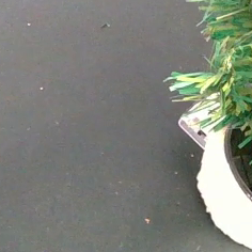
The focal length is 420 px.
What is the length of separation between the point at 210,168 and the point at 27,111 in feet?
0.50

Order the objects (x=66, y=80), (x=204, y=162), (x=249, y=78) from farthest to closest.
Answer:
(x=66, y=80), (x=204, y=162), (x=249, y=78)

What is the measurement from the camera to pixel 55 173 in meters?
0.32

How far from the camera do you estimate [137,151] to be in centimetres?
33.8

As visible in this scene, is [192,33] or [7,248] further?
[192,33]

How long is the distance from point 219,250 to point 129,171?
0.09 m

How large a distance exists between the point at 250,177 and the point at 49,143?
151mm

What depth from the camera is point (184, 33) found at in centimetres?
41.7

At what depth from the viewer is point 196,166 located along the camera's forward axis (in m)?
0.34

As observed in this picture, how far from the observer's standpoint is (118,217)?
30.7 cm

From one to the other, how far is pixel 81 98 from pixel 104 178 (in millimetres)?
75

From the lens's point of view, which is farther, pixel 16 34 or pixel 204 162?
pixel 16 34

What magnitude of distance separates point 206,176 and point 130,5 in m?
0.21

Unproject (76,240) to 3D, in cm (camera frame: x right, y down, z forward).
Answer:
(-3.5, 8.0, 29.2)

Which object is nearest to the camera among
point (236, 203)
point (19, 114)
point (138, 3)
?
point (236, 203)

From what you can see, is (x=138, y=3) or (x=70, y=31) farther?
(x=138, y=3)

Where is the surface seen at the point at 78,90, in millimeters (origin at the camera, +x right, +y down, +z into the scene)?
(-41, -31, 359)

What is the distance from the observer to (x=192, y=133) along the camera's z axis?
13.34 inches

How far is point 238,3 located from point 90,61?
7.84 inches

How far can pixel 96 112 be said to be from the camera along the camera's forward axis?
351 millimetres

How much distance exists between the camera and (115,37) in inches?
15.68

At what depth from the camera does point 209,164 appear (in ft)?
0.95

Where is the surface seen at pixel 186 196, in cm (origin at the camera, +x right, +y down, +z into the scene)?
(4.6, 5.4, 32.4)
